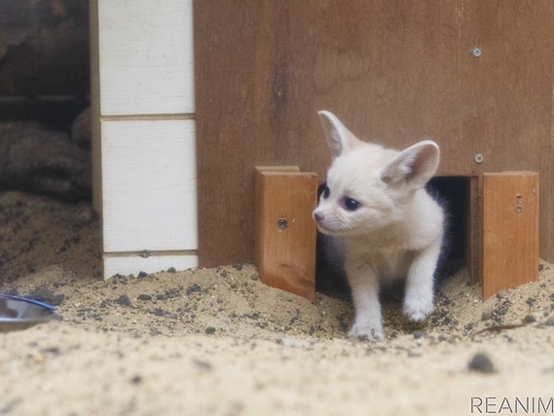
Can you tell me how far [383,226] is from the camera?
3836 mm

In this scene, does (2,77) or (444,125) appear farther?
(2,77)

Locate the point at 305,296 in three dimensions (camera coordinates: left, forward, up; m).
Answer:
(-0.13, 3.91, -0.42)

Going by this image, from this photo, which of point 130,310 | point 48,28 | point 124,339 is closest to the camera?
point 124,339

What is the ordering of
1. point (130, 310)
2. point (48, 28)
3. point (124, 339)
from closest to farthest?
1. point (124, 339)
2. point (130, 310)
3. point (48, 28)

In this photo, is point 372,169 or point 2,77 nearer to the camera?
point 372,169

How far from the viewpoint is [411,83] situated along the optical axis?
4.05 meters

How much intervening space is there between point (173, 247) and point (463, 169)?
4.92ft

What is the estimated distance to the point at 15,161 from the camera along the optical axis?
221 inches

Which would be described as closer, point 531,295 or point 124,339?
point 124,339

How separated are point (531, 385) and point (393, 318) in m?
2.18

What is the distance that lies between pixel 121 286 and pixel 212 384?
202cm

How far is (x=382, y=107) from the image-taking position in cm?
408

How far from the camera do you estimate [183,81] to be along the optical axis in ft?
13.1

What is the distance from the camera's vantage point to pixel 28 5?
5.68 m

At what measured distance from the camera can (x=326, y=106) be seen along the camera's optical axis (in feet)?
13.4

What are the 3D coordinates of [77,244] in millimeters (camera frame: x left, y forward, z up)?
(1227, 5022, -222)

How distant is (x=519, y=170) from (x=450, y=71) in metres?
0.60

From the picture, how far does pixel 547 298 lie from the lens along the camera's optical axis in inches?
143

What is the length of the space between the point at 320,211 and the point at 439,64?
1.03 meters

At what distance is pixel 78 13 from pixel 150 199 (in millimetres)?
2192

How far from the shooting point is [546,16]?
13.1 feet

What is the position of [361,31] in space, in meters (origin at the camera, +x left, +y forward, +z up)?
(-0.42, 4.02, 0.87)
